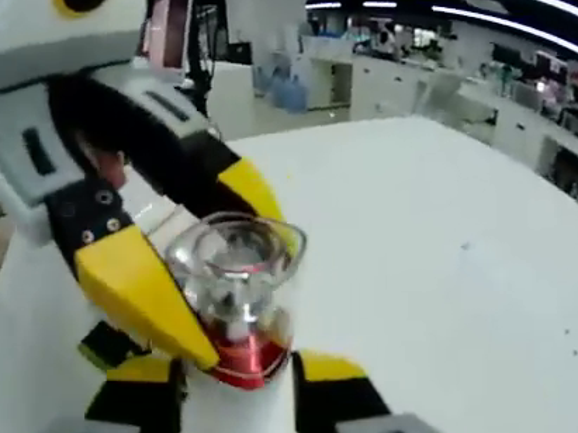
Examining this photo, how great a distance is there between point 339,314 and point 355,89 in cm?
286.8

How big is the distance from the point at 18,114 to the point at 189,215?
0.321 m

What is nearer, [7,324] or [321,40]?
[7,324]

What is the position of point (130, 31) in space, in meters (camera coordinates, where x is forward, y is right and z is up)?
(0.101, -0.069, 0.087)

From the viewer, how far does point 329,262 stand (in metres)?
0.323

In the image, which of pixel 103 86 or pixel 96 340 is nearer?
pixel 103 86

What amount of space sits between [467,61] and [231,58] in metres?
3.839

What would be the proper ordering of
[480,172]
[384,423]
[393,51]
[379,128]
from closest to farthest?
[384,423] → [480,172] → [379,128] → [393,51]

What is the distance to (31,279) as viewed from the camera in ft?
0.833

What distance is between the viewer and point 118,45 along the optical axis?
0.336ft

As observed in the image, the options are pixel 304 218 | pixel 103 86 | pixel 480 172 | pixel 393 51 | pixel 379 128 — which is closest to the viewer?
pixel 103 86

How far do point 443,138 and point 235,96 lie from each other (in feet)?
5.004

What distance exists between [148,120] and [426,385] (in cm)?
27.1

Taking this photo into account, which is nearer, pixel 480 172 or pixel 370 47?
pixel 480 172

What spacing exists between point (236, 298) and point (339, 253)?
26.9 cm

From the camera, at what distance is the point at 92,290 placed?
67 millimetres

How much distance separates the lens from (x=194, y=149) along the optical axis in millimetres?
109

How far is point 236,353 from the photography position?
83mm

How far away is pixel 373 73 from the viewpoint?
243.0cm

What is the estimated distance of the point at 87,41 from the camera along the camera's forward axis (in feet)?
0.279

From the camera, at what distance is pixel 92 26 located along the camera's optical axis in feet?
0.265

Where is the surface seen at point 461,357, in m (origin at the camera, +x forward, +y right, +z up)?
(0.220, 0.169, -0.128)

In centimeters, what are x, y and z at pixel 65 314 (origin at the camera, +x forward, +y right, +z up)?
(22.6, -22.5, -10.2)
